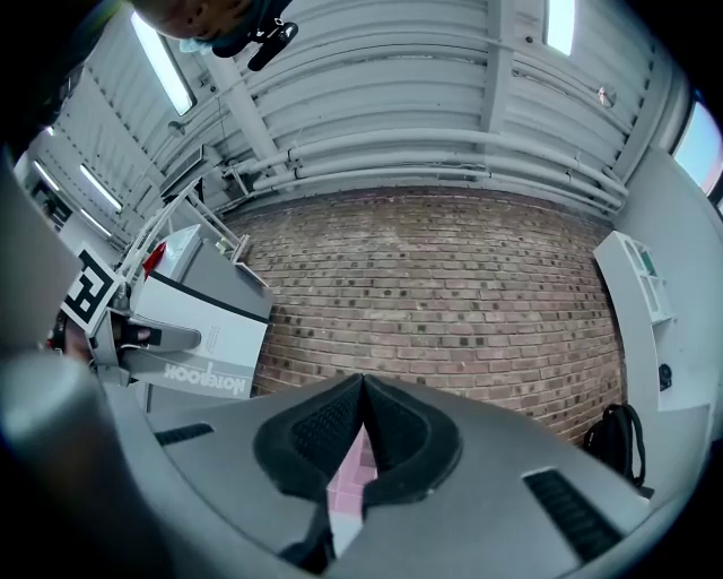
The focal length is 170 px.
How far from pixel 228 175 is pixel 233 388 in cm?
193.9

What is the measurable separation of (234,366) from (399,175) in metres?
1.62

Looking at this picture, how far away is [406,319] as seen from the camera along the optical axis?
791 millimetres

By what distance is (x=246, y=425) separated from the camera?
45 millimetres

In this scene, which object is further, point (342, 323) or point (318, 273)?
point (318, 273)

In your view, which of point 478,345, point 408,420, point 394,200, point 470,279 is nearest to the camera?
point 408,420

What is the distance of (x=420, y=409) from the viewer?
64 millimetres

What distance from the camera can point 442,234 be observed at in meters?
0.98

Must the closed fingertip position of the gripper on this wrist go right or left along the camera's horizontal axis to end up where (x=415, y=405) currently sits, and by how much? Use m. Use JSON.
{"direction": "right", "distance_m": 0.031}

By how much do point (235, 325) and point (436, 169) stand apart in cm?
146.6

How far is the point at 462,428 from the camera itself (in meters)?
0.05

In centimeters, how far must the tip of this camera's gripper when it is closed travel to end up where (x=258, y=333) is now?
22.2

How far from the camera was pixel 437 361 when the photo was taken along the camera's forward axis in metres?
0.68

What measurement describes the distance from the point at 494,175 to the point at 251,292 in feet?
5.95

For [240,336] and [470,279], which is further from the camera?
[470,279]

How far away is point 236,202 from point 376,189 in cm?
145.1

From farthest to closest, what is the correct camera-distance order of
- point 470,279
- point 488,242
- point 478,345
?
point 488,242 → point 470,279 → point 478,345

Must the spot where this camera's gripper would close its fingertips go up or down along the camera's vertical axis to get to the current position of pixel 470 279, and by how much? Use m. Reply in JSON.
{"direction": "up", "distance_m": 0.099}

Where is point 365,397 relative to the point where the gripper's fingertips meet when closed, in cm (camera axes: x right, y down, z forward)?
(0.8, 1.7, -0.7)

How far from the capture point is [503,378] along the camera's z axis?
0.58 meters

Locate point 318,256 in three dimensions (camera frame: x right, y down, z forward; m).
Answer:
(-0.291, -0.209, 1.064)

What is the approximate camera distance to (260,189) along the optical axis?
1293mm

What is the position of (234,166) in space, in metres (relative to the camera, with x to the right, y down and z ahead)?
(-1.230, -1.163, 1.187)

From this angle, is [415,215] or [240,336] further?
[415,215]

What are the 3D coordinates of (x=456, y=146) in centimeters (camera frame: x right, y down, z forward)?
(72.4, -109.9, 99.1)

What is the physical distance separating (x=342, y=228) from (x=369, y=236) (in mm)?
216

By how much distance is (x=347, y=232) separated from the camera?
1113mm
